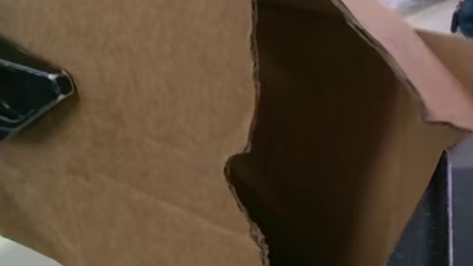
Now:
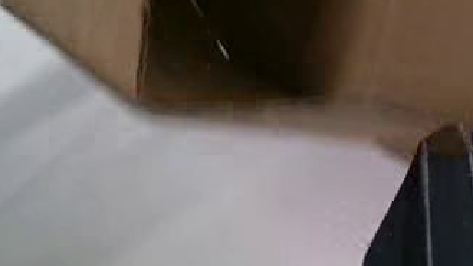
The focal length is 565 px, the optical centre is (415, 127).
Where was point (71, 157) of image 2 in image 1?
out of view
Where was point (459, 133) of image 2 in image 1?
on the gripper
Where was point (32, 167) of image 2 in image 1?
out of view
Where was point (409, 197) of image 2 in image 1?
on the gripper
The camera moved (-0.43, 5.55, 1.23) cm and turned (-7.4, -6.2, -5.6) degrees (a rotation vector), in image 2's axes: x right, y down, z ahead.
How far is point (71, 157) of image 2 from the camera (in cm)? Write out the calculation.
Same point in image 1: out of view, so can't triangulate
Estimated depth ≈ 33.0 cm
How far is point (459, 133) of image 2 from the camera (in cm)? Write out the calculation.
Same point in image 1: it moves with the camera, so can't triangulate
Estimated depth ≈ 8.2 cm
